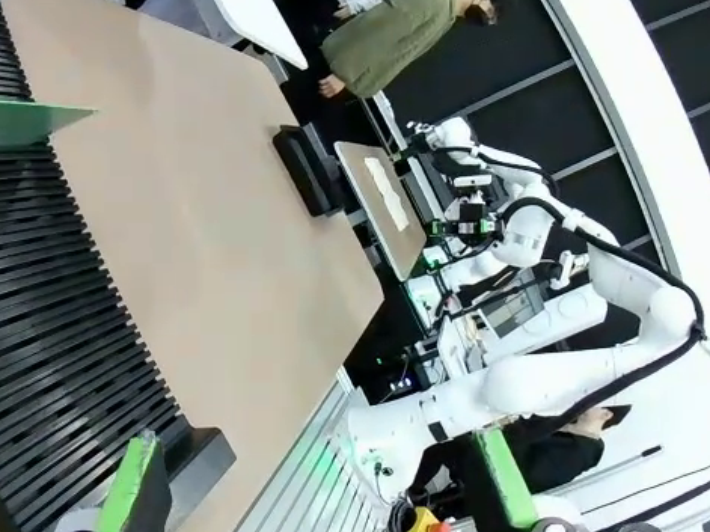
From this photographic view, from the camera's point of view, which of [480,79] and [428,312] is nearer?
[428,312]

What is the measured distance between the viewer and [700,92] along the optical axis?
13.479 ft

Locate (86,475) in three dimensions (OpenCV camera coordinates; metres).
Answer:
(-0.157, 0.123, 0.278)

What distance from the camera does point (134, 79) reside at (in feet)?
1.929

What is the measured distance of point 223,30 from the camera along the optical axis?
1122 millimetres

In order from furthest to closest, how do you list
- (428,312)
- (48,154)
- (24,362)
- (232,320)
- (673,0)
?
(673,0) > (428,312) > (232,320) > (48,154) > (24,362)

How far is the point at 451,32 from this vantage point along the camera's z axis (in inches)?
181.71

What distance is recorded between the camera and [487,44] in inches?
180.04

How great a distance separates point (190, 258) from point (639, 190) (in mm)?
4834

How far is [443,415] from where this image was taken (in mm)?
1011

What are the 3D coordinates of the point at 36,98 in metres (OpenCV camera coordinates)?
(-0.277, -0.152, 0.410)

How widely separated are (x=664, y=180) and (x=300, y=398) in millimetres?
4612

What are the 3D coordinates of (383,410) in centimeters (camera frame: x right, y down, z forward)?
(6.0, 29.0, 107.2)

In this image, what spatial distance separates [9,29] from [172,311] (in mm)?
313

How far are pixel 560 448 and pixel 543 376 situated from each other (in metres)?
1.753

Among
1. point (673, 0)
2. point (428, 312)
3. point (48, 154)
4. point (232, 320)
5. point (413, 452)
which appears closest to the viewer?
point (48, 154)

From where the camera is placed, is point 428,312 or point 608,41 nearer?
point 428,312

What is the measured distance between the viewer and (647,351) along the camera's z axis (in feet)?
2.921

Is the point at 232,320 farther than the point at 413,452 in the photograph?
No

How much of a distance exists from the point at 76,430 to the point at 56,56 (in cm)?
37.2

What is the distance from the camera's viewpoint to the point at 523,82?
14.972 ft

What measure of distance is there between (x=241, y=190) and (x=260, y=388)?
0.301 meters

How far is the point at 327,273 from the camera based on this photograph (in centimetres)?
92.8
